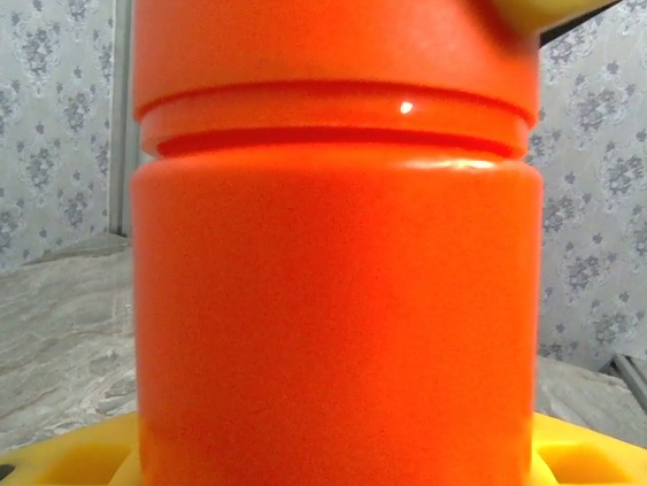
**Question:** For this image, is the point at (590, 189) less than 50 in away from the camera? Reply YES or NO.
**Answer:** YES.

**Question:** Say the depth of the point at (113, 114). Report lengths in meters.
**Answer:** 0.633 m.

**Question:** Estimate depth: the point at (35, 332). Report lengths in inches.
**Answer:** 15.8 in.

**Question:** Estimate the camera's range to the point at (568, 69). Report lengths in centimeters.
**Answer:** 52.3 cm.

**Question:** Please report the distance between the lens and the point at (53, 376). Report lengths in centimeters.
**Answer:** 35.5 cm.

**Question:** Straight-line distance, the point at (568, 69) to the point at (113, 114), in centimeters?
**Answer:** 59.0 cm.

